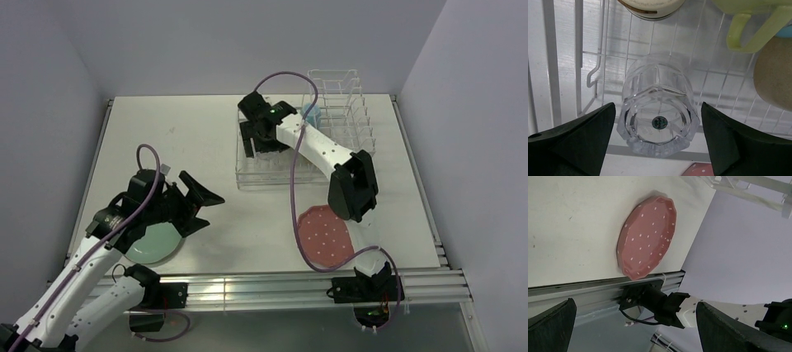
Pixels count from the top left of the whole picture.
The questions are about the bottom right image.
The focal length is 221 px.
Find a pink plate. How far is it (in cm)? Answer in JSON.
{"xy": [647, 238], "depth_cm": 49.9}
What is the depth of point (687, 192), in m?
0.567
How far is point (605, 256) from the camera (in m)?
0.424
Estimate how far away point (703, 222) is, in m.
0.804
